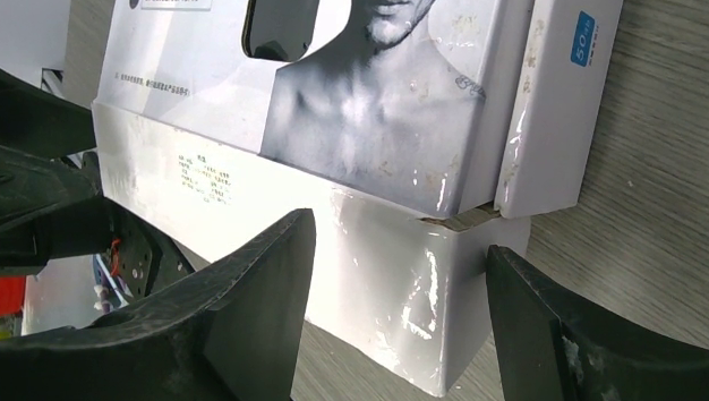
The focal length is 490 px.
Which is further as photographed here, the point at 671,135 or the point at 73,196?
the point at 73,196

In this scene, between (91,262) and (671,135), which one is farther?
(91,262)

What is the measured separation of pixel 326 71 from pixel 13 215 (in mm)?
197

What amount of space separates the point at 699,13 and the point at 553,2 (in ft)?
0.23

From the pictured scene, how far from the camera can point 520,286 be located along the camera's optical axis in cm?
10.4

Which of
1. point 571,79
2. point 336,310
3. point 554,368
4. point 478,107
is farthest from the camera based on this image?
point 336,310

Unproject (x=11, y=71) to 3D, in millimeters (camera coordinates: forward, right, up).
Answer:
(680, -445, 168)

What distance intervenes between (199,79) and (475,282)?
15.3cm

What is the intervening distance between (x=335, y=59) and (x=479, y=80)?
0.06 meters

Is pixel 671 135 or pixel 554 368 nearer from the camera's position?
pixel 554 368

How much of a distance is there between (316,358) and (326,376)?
0.01 m

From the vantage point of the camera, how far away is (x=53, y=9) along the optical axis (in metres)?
0.67

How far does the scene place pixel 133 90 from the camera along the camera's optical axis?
0.27m

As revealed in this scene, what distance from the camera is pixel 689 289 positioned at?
0.16 meters

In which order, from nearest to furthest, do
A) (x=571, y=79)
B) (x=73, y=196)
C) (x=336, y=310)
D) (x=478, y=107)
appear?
(x=478, y=107)
(x=571, y=79)
(x=336, y=310)
(x=73, y=196)

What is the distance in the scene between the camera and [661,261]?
0.17 metres

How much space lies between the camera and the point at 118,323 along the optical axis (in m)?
0.08

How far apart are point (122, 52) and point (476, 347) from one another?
0.25 m

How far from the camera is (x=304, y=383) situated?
325 millimetres

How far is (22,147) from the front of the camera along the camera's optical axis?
0.33m

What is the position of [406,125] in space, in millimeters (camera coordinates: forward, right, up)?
(144, 15, 22)

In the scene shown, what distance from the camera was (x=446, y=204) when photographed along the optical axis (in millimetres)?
135

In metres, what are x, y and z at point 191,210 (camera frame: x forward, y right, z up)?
(0.234, -0.074, -0.004)
